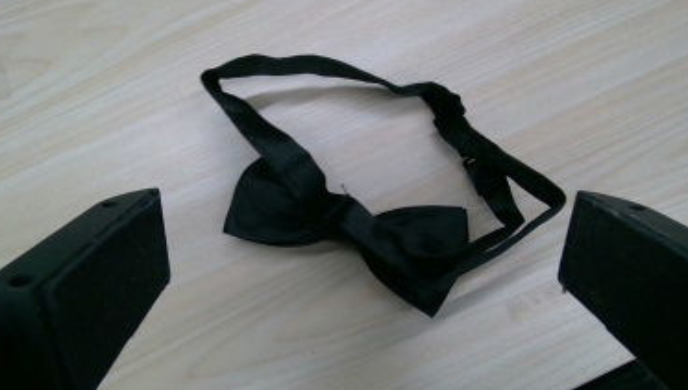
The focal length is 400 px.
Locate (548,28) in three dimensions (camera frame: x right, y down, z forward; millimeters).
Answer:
(100, -82, 199)

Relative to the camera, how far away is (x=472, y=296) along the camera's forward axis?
17.4 centimetres

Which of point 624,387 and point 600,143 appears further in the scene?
point 600,143

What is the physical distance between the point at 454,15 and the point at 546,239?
11.6 centimetres

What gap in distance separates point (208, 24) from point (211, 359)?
0.526ft

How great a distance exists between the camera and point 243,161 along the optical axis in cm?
18.8

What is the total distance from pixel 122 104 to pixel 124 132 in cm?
1.5

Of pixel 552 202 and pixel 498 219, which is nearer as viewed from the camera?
pixel 552 202

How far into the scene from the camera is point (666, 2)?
0.202 m

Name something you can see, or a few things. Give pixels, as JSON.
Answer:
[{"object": "black bow tie", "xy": [352, 224]}]

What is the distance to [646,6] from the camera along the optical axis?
201 mm

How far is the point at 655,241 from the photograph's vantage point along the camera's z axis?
7.0cm

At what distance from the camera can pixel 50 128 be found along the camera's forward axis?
0.192m

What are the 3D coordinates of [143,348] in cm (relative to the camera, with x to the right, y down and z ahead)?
(-8.8, 6.7, 17.1)

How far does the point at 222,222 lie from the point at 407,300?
8.9 cm

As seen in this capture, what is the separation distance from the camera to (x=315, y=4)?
203 millimetres

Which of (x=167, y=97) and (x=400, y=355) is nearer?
(x=400, y=355)

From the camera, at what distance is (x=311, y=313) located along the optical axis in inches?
6.83
